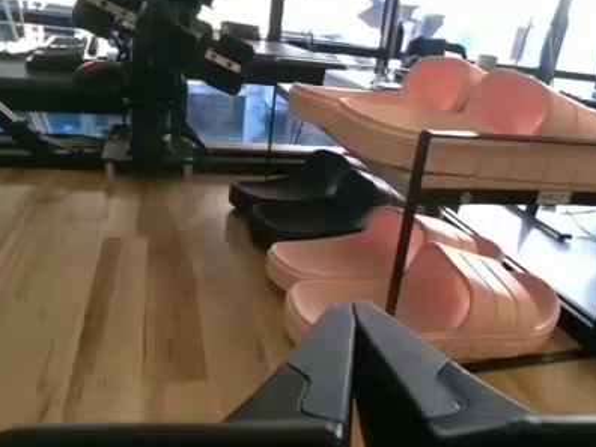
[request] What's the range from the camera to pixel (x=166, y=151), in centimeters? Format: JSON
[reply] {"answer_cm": 70.3}
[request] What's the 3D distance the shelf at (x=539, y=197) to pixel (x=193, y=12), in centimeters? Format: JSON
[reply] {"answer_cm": 40.0}
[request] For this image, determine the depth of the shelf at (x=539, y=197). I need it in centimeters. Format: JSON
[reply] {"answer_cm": 33.3}
